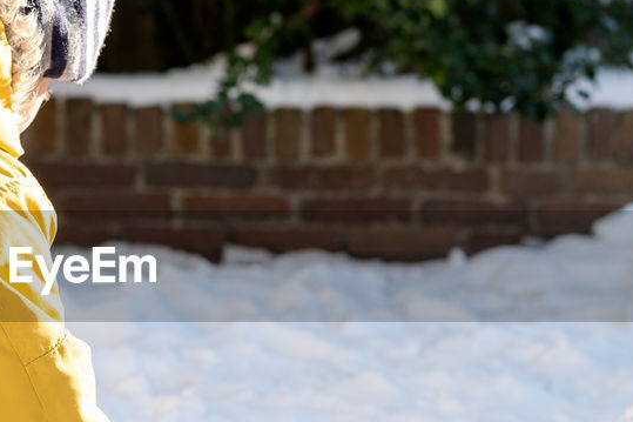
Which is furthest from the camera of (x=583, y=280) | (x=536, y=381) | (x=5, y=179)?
(x=583, y=280)

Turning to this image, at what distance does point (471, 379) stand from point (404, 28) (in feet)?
3.45

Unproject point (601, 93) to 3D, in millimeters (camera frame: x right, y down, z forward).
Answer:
(835, -343, 4037)

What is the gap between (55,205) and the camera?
3862mm

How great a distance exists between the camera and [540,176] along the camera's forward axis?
13.0 feet

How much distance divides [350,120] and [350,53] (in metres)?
0.35

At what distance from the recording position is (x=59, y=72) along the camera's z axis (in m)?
1.61

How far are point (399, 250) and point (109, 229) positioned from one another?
0.85m

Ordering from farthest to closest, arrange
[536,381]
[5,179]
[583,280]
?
[583,280] > [536,381] > [5,179]

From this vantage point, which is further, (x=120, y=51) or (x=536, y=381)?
(x=120, y=51)

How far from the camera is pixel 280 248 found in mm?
3915

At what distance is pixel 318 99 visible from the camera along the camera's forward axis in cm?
389

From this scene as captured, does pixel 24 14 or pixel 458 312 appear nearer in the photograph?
pixel 24 14

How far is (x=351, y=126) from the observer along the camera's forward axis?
3889 millimetres

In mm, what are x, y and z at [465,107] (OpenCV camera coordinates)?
(426, -296, 3910)

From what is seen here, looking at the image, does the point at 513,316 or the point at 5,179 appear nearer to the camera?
the point at 5,179

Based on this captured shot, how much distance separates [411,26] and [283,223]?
2.37 feet

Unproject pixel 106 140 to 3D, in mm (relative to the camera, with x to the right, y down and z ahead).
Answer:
(-608, -205, 3838)

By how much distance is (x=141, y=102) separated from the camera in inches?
151

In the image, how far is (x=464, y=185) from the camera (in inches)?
155

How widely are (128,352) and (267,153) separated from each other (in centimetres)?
106

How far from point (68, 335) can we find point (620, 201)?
2.85 m

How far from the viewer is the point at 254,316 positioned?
133 inches
